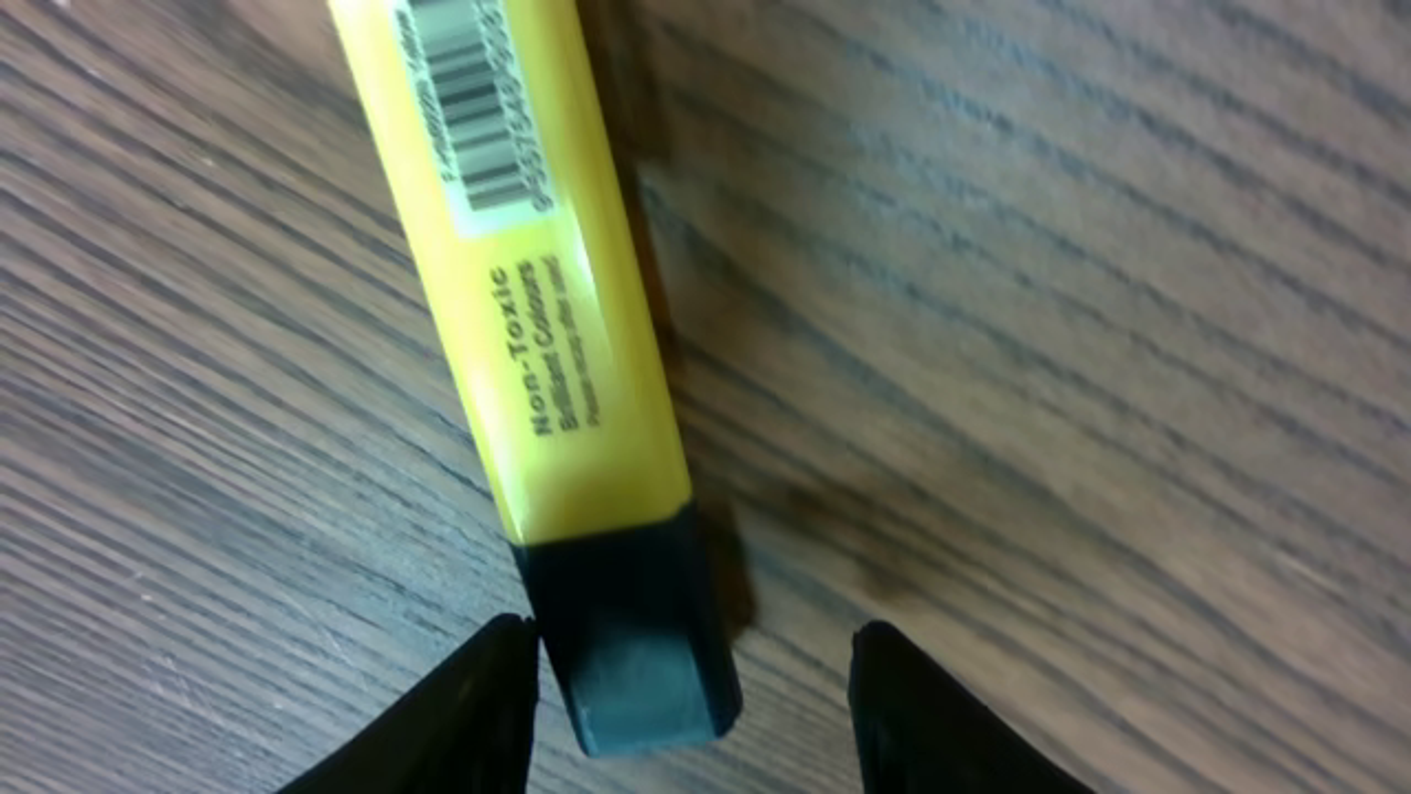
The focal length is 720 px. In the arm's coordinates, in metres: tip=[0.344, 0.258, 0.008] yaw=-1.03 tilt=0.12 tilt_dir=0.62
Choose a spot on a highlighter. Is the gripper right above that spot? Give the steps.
Highlighter: pixel (472, 76)
Spot straight below the gripper: (697, 656)
Offset right in the picture: about -0.023 m
Offset up in the picture: about 0.070 m
Picture right, in the arm's axes = (cos(yaw), sin(yaw)) = (cos(-1.03), sin(-1.03)) = (0.515, -0.857)
Picture up, in the arm's axes = (-sin(yaw), cos(yaw)) = (0.857, 0.515)
Move = offset right * picture right + offset up * picture up = -0.023 * (0.515, -0.857) + 0.070 * (0.857, 0.515) = (0.048, 0.056) m
New position = tip + move = (0.344, 0.258) + (0.048, 0.056) = (0.392, 0.314) m
Distance to move = sqrt(0.048^2 + 0.056^2) = 0.074 m
Lined up (within 0.02 m)? 0.074 >= 0.02, so no
